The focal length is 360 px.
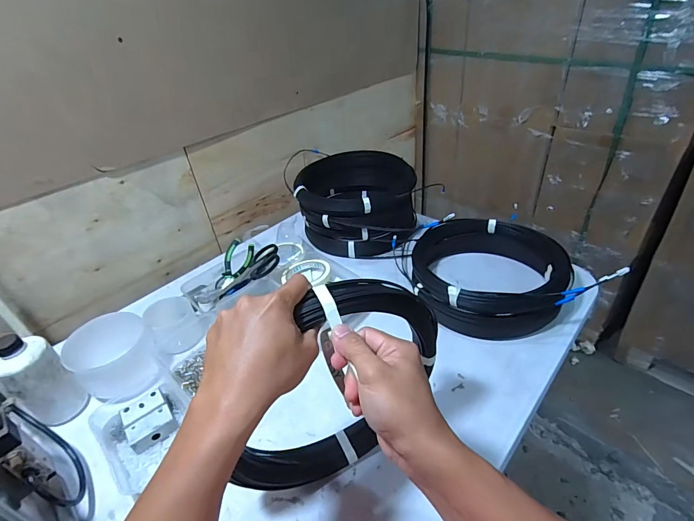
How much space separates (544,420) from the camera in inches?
48.20

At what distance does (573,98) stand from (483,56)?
0.32 m

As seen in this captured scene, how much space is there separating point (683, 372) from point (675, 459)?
308 mm

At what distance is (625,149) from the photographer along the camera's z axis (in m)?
1.06

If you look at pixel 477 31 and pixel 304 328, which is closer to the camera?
pixel 304 328

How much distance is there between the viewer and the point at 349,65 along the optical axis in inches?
45.14

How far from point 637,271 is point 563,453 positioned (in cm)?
63.6

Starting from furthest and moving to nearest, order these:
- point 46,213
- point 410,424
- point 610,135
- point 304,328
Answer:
1. point 610,135
2. point 46,213
3. point 304,328
4. point 410,424

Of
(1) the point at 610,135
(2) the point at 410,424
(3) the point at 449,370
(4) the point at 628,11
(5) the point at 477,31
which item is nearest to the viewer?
(2) the point at 410,424

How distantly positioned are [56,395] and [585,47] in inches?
56.45

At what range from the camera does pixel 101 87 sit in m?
0.72

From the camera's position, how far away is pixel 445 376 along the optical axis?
1.905 ft

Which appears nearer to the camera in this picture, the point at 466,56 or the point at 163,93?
the point at 163,93

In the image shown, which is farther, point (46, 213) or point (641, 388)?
point (641, 388)

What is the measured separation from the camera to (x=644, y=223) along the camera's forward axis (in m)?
1.09

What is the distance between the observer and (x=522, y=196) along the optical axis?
4.352 feet

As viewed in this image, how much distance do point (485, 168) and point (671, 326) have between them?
31.92 inches

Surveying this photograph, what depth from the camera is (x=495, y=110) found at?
125.9 cm

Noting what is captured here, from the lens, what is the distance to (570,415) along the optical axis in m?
1.22

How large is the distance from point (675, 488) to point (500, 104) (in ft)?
4.14

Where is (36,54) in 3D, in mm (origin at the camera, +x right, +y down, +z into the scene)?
(-547, -363, 638)

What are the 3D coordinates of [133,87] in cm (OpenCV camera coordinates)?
(-45.0, -36.5, 76.2)

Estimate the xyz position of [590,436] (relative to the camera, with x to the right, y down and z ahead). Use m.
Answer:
(0.783, 0.564, 1.162)
